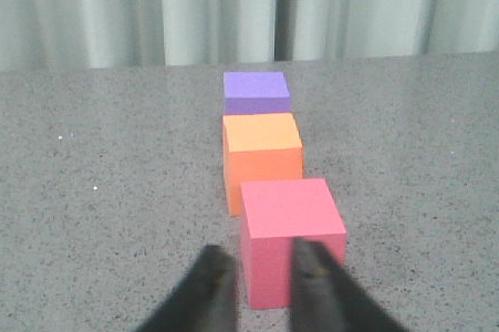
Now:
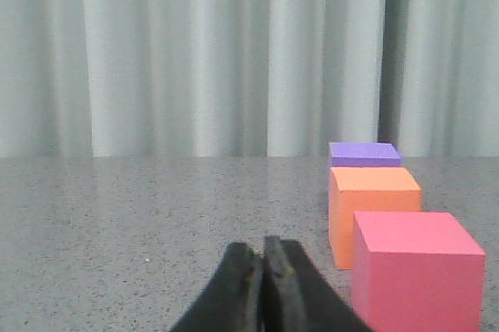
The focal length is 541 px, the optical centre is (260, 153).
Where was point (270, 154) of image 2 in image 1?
[168, 62]
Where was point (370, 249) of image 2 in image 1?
[251, 235]
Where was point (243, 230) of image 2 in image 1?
[143, 172]
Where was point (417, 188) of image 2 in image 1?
[300, 145]
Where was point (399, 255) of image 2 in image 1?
[276, 239]
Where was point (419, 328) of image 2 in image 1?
hidden
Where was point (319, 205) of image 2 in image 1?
[215, 133]
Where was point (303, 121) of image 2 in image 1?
[200, 27]
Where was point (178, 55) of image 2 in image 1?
out of view
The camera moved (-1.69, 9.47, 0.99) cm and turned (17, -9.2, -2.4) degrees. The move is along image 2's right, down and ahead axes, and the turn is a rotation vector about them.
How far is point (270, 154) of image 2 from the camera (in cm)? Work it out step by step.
In image 1: (168, 62)
Lens distortion: small
Corrected for the turn = (168, 62) rotated by (-17, 9.2, 2.4) degrees = (257, 222)
Parallax in y = 222 - 154 = 68 px
Pixels from centre = 222 - 153 = 69 px
Depth = (focal length · move down - pixels from centre · move ahead) / parallax = (541 · 9.47 - 69 · 0.99) / 68 = (5123.27 - 68.31) / 68 = 5054.96 / 68 = 74.3 cm
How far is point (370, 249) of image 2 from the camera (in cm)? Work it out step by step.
In image 1: (251, 235)
Lens distortion: small
Corrected for the turn = (251, 235) rotated by (-17, 9.2, 2.4) degrees = (335, 416)
Parallax in y = 416 - 249 = 167 px
Pixels from centre = 416 - 153 = 263 px
Depth = (focal length · move down - pixels from centre · move ahead) / parallax = (541 · 9.47 - 263 · 0.99) / 167 = (5123.27 - 260.37) / 167 = 4862.9 / 167 = 29.1 cm
